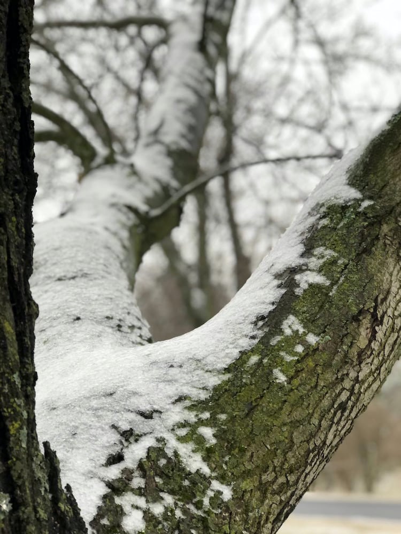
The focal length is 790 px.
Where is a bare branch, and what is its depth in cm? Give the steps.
Location: (229, 171)
Endpoints: (148, 211), (338, 151)
Size in the image = sqrt((338 - 148)^2 + (211 - 151)^2) = 199 px
Real size: about 60.0 cm
Depth = focal length * real size / size in the image = 790 * 60.0 / 199 = 238.2 cm
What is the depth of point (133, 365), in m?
1.474
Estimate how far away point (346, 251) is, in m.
1.461
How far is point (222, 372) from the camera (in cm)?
139.6
